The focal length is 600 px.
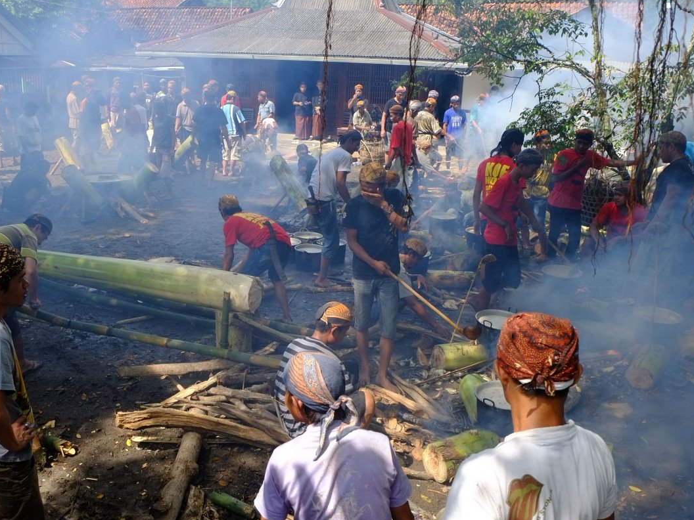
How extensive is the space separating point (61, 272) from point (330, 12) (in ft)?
15.5

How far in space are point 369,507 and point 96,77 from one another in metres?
30.1

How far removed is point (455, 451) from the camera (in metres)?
4.63

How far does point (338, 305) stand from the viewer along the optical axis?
13.9 ft

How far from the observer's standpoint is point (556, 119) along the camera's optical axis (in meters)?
9.57

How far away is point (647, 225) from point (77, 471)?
688cm

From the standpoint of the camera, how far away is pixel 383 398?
5.57m

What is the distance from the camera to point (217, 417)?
483cm

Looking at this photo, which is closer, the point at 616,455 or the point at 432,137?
the point at 616,455

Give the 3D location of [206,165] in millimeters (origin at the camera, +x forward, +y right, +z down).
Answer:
(14834, -3548, -2388)

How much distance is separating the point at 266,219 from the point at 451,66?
11.7 metres

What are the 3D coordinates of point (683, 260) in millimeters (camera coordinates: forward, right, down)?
(7767, 4074, 2)

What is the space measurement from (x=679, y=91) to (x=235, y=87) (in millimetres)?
17971

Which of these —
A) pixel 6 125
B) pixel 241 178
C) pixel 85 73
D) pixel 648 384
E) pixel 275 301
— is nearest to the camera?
pixel 648 384

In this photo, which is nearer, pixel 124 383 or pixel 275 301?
pixel 124 383

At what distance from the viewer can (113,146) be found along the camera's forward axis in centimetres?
1776

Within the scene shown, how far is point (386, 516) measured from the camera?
7.25 ft

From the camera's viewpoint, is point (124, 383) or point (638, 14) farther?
point (124, 383)

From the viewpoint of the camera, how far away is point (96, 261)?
6.94 meters

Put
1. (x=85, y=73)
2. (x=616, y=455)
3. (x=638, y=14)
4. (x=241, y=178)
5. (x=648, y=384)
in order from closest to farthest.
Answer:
(x=638, y=14)
(x=616, y=455)
(x=648, y=384)
(x=241, y=178)
(x=85, y=73)

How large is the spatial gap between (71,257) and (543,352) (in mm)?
6583

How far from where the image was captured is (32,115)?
14.6 meters

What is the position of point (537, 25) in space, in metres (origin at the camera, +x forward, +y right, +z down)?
(9.62, 2.93, -3.63)
